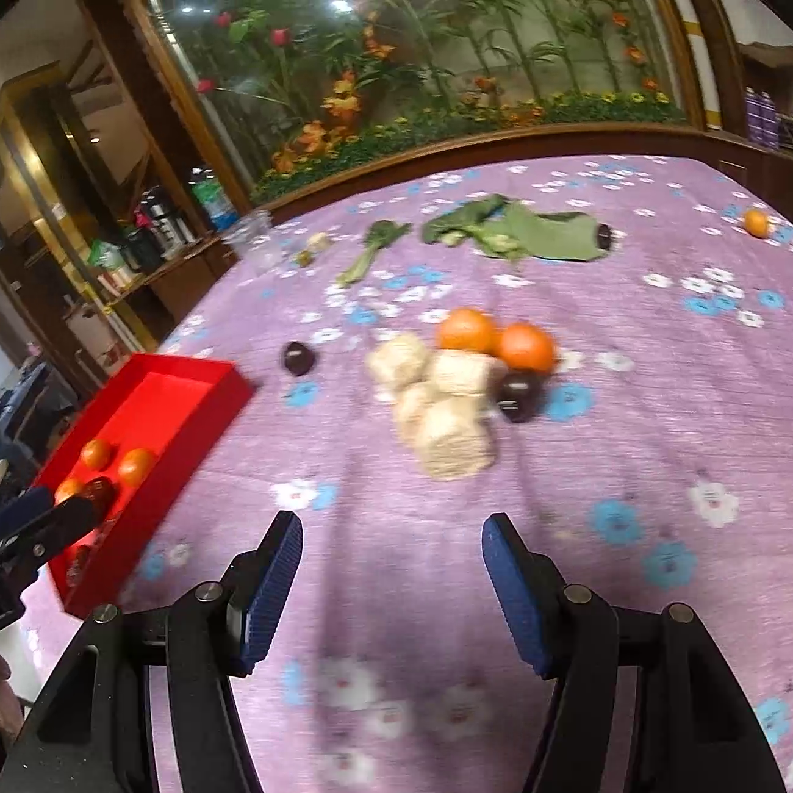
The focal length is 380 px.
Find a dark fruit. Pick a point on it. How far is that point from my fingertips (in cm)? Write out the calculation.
Where the fingertips would meet: pixel (393, 524), depth ~ 12.9 cm
Dark fruit: pixel (519, 392), depth ~ 16.9 cm
Ahead = object depth - fingertip depth = 16.9 - 12.9 = 4.0 cm
Right of the fingertips ~ 6.0 cm
Down from the fingertips ~ -5.0 cm
Straight-line distance = sqrt(ahead**2 + right**2 + down**2) = sqrt(4.0**2 + 6.0**2 + (-5.0)**2) = 8.8 cm
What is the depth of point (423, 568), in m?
0.15
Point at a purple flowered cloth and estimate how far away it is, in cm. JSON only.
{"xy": [699, 461], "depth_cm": 12.9}
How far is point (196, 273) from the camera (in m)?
1.39
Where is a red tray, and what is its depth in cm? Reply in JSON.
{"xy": [170, 405], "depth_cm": 32.9}
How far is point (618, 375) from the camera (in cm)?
17.7
